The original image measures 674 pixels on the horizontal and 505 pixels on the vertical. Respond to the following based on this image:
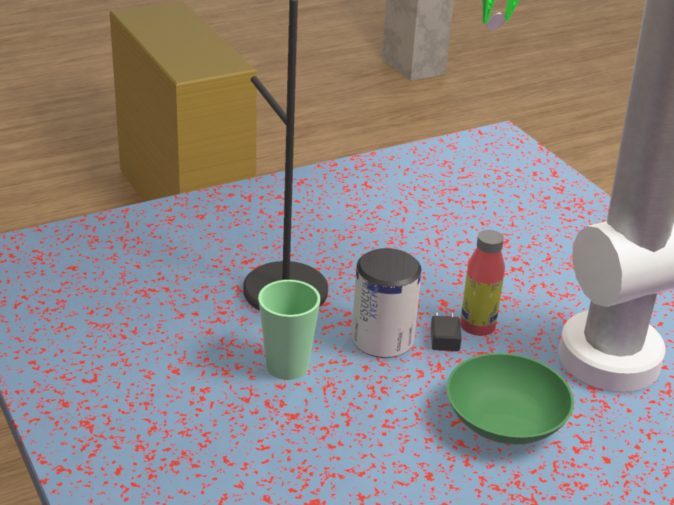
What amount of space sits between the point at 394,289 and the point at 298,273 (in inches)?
8.02

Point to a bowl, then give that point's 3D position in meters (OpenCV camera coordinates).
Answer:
[510,398], at (0.193, 0.163, 1.278)

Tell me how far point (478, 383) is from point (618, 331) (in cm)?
16.7

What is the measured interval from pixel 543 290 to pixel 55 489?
65.9cm

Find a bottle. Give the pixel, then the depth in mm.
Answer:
(484,285), 1333 mm

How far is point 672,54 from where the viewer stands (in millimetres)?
1104

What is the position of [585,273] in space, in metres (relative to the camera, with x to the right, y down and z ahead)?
(0.276, 0.024, 1.268)

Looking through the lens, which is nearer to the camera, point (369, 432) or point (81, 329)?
point (369, 432)

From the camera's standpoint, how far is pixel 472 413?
1253 mm

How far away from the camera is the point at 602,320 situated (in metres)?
1.28

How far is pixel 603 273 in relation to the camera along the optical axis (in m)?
1.24

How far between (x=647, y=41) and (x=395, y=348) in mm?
445

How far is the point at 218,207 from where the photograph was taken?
1585 millimetres

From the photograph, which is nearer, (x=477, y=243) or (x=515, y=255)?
(x=477, y=243)

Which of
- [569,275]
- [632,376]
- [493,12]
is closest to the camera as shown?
[632,376]

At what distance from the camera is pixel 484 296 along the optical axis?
4.402 ft

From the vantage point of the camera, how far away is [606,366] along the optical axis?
1.28m

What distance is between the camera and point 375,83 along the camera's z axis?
11.388 ft

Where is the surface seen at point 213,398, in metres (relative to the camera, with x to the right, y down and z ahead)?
(-0.136, 0.161, 1.260)
